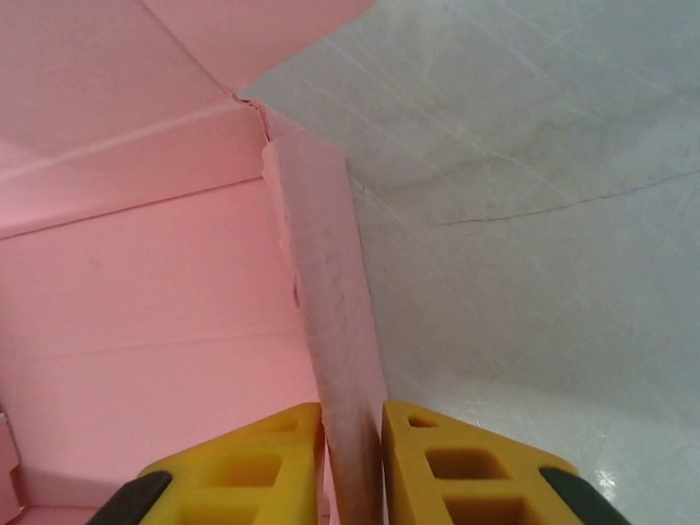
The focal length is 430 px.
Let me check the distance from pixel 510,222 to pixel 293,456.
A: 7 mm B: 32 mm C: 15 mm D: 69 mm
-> D
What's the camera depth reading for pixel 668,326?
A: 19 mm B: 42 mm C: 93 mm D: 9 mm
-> C
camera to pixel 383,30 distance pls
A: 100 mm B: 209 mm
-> A
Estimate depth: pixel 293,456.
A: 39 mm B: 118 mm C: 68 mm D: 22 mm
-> C
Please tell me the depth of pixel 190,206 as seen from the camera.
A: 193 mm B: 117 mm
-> B
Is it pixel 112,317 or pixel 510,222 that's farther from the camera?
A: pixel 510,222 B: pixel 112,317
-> B
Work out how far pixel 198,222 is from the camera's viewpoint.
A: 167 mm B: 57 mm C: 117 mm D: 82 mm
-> C
